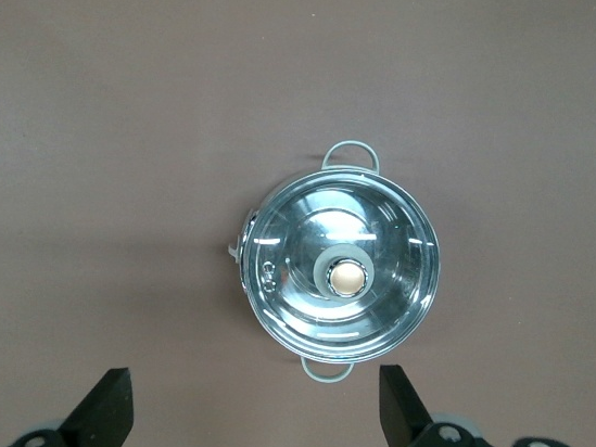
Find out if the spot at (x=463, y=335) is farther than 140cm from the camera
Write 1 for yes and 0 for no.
0
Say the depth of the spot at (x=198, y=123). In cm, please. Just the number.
62.2
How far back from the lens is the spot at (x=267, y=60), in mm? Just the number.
617
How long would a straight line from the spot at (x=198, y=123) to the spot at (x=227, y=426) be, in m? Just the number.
0.480
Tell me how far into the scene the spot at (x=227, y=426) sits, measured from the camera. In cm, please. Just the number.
66.8
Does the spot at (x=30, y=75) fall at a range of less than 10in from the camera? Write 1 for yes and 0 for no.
0
